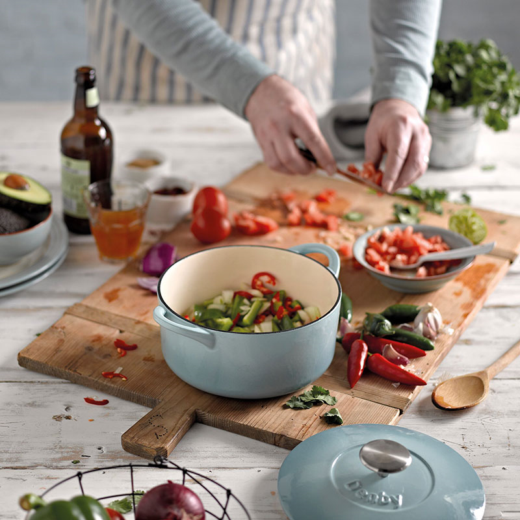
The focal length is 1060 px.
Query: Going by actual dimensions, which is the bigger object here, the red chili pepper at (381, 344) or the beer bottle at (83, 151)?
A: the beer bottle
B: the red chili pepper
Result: A: the beer bottle
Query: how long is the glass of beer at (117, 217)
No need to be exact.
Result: 0.1 meters
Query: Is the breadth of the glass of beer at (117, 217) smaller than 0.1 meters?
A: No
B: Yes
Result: B: Yes
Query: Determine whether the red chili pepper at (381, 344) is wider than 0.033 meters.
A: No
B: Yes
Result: A: No
